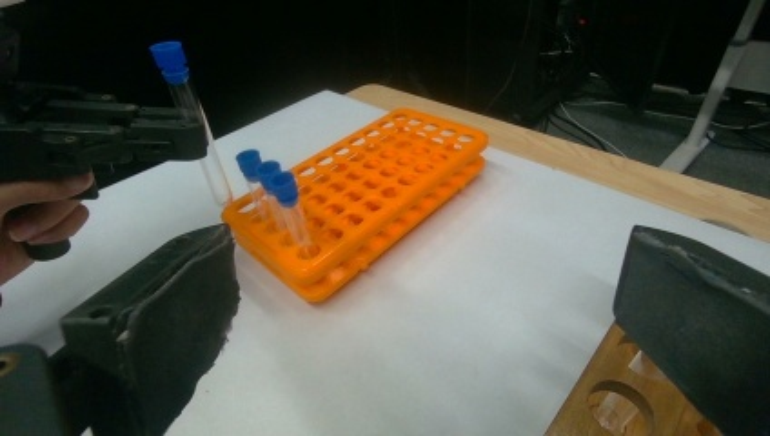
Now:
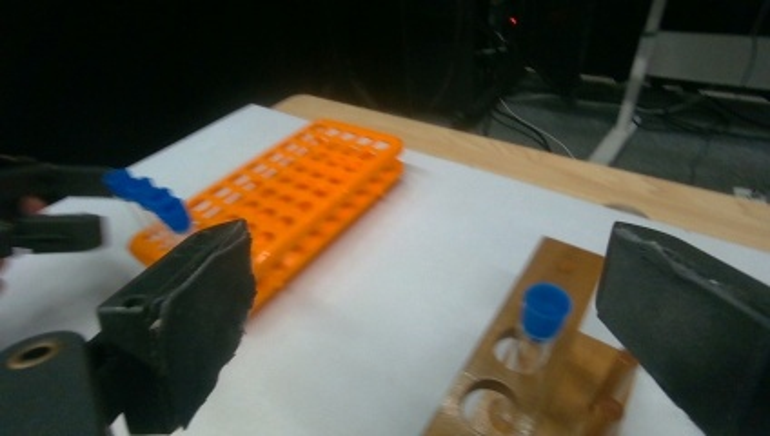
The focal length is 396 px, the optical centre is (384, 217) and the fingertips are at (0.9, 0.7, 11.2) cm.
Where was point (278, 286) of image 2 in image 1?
[363, 268]
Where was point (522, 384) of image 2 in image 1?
[650, 389]
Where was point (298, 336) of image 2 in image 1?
[381, 318]
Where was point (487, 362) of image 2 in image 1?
[611, 364]
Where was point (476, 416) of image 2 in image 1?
[601, 418]
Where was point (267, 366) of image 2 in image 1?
[353, 343]
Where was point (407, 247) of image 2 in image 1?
[489, 243]
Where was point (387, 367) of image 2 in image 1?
[473, 360]
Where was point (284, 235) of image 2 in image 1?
[369, 219]
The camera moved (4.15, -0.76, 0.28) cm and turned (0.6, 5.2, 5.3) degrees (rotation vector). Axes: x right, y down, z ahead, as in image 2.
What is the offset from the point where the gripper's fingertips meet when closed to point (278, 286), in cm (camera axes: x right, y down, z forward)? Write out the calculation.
Same point in image 1: (363, 268)
Lens distortion: small
With the camera's turn undone = (363, 268) rotated by (-0.6, -5.2, -5.3) degrees = (332, 276)
Shift in x = 332 - 278 = 54 px
Pixels from centre = 332 - 384 = -52 px
Depth = (focal length · move right - pixels from centre · move ahead) / shift = (396 · 4.15 - (-52) · 0.28) / 54 = (1643.4 - (-14.56)) / 54 = 1657.96 / 54 = 30.7 cm
Right of the camera = (x - centre x) · depth / focal length = (278 - 384) · 30.7 / 396 = -8.2 cm
Down from the camera = (y - centre y) · depth / focal length = (286 - 217) · 30.7 / 396 = 5.3 cm
From the fingertips = (right, down, depth) - fingertips = (-8.2, 5.3, 30.7) - (0.9, 0.7, 11.2) = (-9.1, 4.6, 19.5) cm
Between the fingers? no
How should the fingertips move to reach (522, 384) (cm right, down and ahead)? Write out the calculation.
Same point in image 1: (650, 389)
Lens distortion: small
With the camera's turn undone = (650, 389) rotated by (-0.6, -5.2, -5.3) degrees = (616, 362)
Shift in x = 616 - 522 = 94 px
Pixels from centre = 616 - 384 = 232 px
Depth = (focal length · move right - pixels from centre · move ahead) / shift = (396 · 4.15 - 232 · 0.28) / 94 = (1643.4 - 64.96) / 94 = 1578.44 / 94 = 16.8 cm
Right of the camera = (x - centre x) · depth / focal length = (522 - 384) · 16.8 / 396 = 5.9 cm
Down from the camera = (y - centre y) · depth / focal length = (384 - 217) · 16.8 / 396 = 7.1 cm
From the fingertips = (right, down, depth) - fingertips = (5.9, 7.1, 16.8) - (0.9, 0.7, 11.2) = (5.0, 6.4, 5.6) cm
Between the fingers? no
